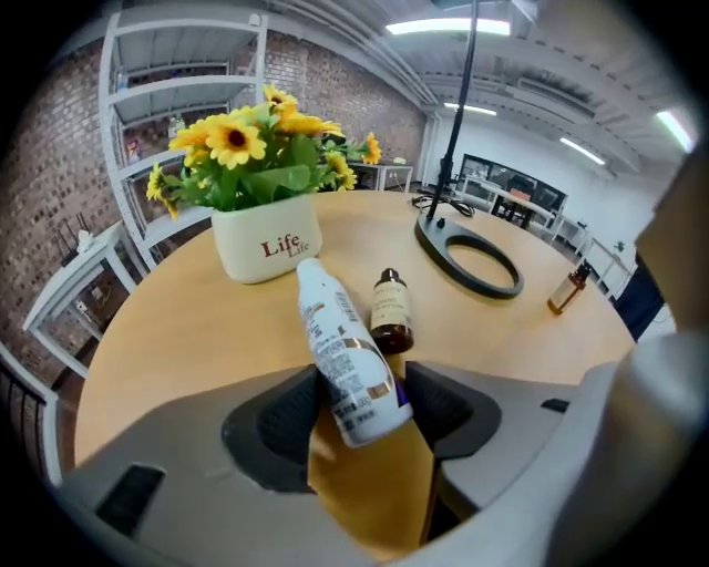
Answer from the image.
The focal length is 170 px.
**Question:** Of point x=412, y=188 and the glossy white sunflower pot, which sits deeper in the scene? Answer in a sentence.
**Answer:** Of point x=412, y=188 and the glossy white sunflower pot, the one with the larger depth is point x=412, y=188.

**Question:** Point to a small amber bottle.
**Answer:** x=391, y=312

